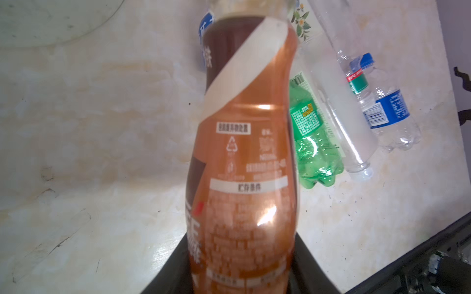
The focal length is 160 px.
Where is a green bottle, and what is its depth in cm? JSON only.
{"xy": [319, 158], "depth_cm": 19.7}
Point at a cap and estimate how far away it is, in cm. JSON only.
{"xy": [367, 62], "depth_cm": 27.1}
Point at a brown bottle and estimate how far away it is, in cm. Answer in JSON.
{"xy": [241, 184], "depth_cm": 5.4}
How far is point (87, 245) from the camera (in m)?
0.16
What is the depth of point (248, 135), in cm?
5.6
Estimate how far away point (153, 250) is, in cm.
17.9
